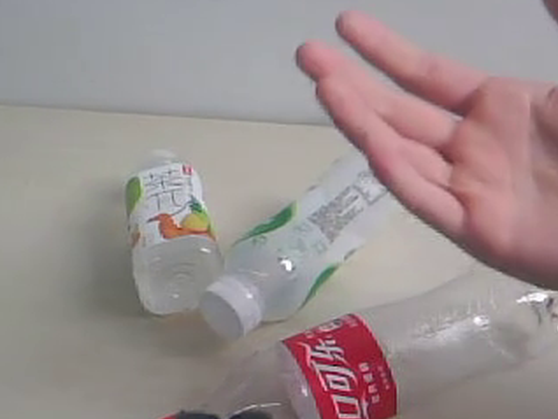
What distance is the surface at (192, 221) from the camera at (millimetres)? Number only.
588
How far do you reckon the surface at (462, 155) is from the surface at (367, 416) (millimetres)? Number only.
187
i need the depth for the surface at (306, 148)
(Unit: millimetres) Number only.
783
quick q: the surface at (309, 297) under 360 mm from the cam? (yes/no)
No.
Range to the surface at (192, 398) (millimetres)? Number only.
547
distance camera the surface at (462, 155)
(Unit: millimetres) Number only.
345
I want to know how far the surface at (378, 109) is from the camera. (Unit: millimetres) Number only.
344
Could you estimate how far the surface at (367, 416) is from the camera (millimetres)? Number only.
473
